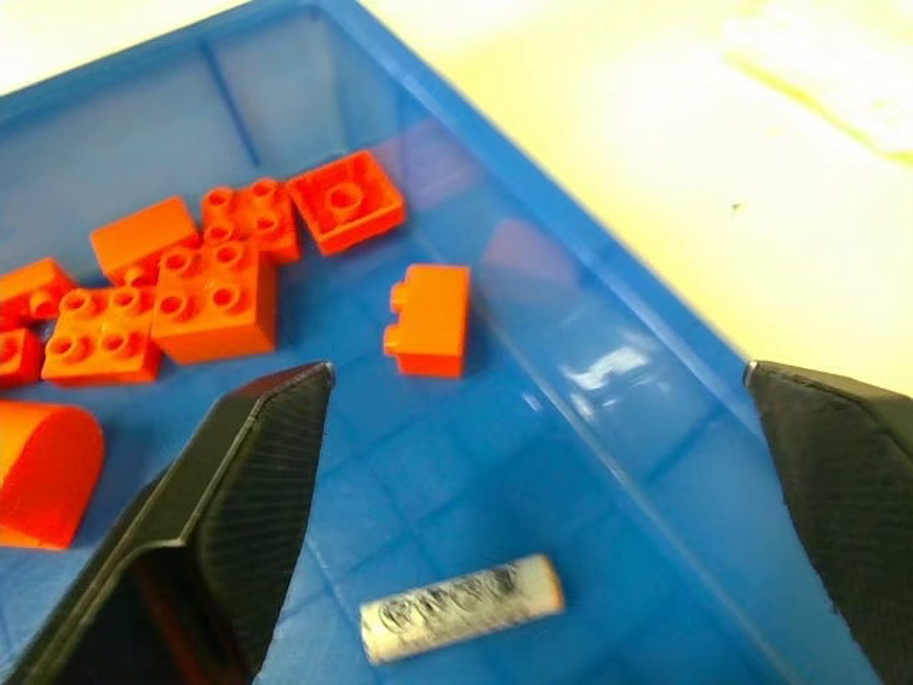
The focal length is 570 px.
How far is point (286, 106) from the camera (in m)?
0.20
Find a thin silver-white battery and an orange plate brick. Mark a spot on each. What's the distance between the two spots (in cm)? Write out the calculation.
Thin silver-white battery: at (490, 600), depth ~ 13.5 cm
Orange plate brick: at (425, 343), depth ~ 16.4 cm
Offset across the image ~ 6.4 cm
Depth offset = 16.4 - 13.5 = 2.9 cm
Distance = sqrt(offset across the image**2 + depth offset**2) = sqrt(6.4**2 + 2.9**2) = 7.0 cm
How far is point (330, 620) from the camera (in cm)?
13.8
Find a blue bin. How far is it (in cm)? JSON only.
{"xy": [597, 443], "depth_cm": 15.7}
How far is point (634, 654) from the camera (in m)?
0.13
